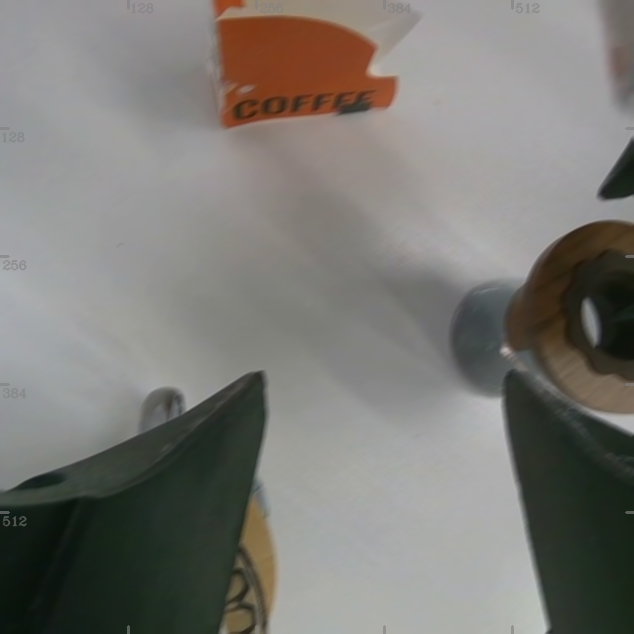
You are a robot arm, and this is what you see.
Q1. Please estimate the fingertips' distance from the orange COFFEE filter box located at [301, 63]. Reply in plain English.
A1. Looks like 23.7 cm.

